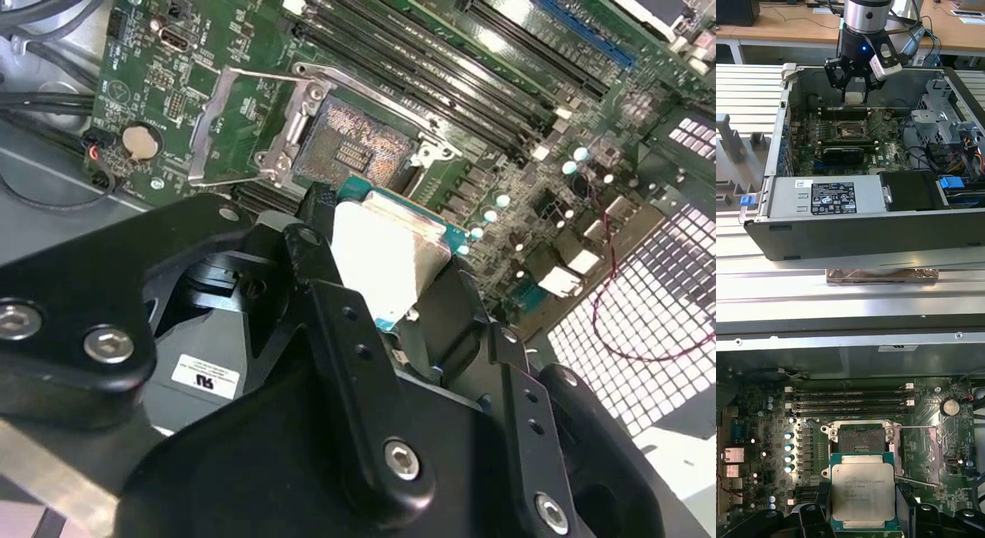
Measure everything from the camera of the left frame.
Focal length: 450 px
Who's farther from the camera here, the spot at (499, 512) or the cpu cover located at (242, 125)?
the cpu cover located at (242, 125)
farther from camera: the spot at (221, 228) than the spot at (590, 345)? Yes or no?
no
Out of the spot at (480, 40) and the spot at (352, 361), which one is the farther away?
the spot at (480, 40)
Range to the spot at (106, 153)?
26.4 centimeters
Are the camera and the spot at (523, 279) separated by more than 70 centimeters? Yes or no?
no
Q: distance between the spot at (590, 345) and the cpu cover located at (242, 125)?
23.8 centimeters
Can you measure the spot at (499, 512) to the spot at (221, 228)?
7.6 centimeters
How far is the spot at (352, 361) to the spot at (523, 279)?
26.5 centimeters
